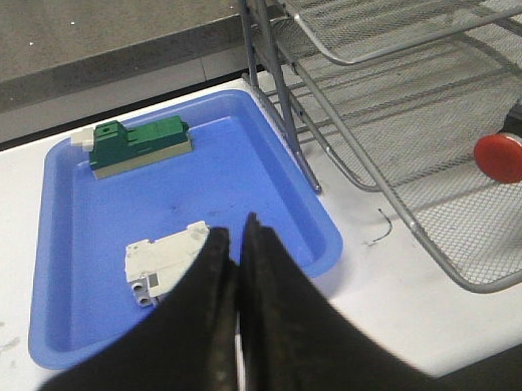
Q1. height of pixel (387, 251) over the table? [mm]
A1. Its height is 0 millimetres.

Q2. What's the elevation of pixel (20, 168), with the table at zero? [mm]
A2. It's 0 millimetres up.

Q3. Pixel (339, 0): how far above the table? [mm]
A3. Its height is 151 millimetres.

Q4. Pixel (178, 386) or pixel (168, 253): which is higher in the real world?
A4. It's pixel (178, 386).

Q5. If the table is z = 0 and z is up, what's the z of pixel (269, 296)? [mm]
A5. Its height is 269 millimetres.

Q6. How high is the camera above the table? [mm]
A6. The camera is at 339 millimetres.

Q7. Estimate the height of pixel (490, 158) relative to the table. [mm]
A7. It's 102 millimetres up.

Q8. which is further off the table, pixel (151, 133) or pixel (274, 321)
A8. Pixel (274, 321) is higher.

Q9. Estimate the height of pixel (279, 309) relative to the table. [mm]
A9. Its height is 272 millimetres.

